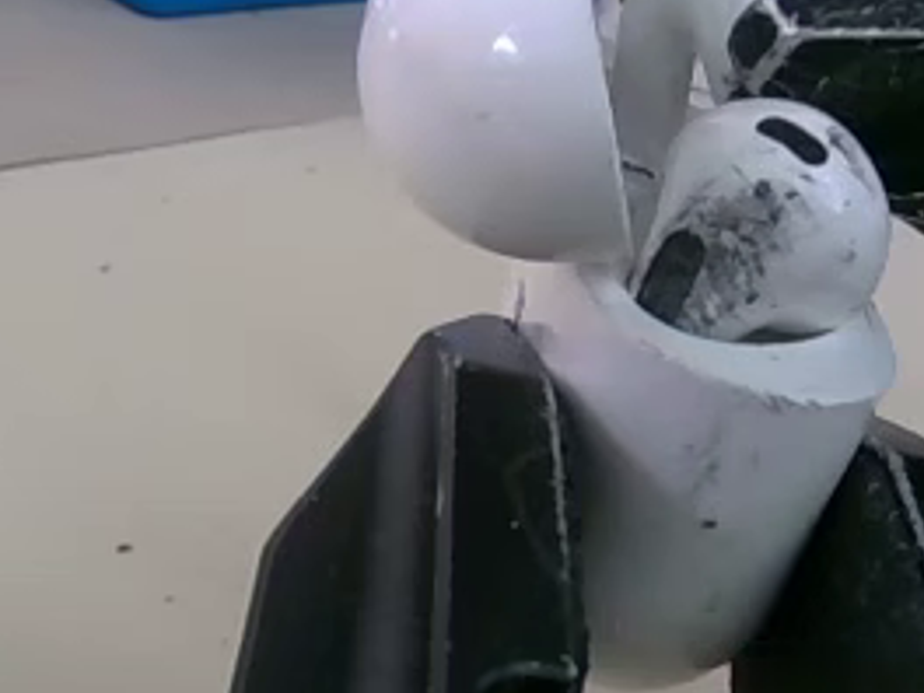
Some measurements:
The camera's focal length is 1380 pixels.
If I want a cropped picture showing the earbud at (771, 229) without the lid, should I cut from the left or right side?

left

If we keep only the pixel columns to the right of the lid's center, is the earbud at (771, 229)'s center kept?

yes

